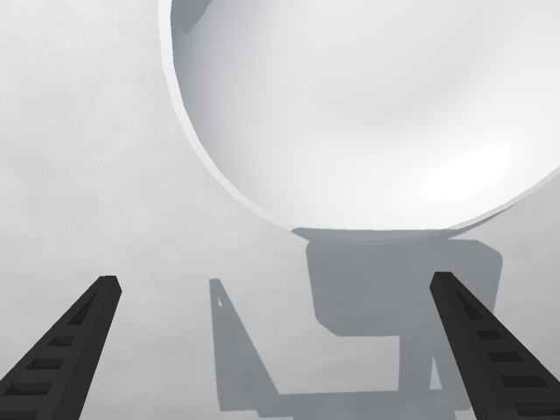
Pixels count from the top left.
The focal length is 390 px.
If I'm looking through this camera, how far away is point (344, 227) (inches)? Roughly is fine. Reply in plain English.

From the lens, point (344, 227) is about 6 inches away.

If I'm looking through this camera, how far away is the bowl located at (368, 108) (inches)? Roughly is fine. Reply in plain English.

From the lens, the bowl located at (368, 108) is about 6 inches away.

If I'm looking through this camera, how far away is point (466, 215) (inches)? Roughly is fine. Reply in plain English.

From the lens, point (466, 215) is about 6 inches away.

If I'm looking through this camera, how far away is point (369, 260) (inches)? Roughly is fine. Reply in plain English.

From the lens, point (369, 260) is about 8 inches away.

If I'm looking through this camera, how far away is point (508, 239) (inches)? Roughly is fine. Reply in plain English.

From the lens, point (508, 239) is about 8 inches away.

If I'm looking through this camera, how far away is point (172, 409) (inches)? Roughly is fine. Reply in plain English.

From the lens, point (172, 409) is about 12 inches away.

Measured from the camera, is point (432, 381) farther than point (133, 363)? Yes or no?

yes

How far would I have to move to get from point (344, 227) to the bowl located at (368, 108) in a straight line (inches)? Roughly is fine. Reply in plain English.

From point (344, 227) to the bowl located at (368, 108) it is 2 inches.

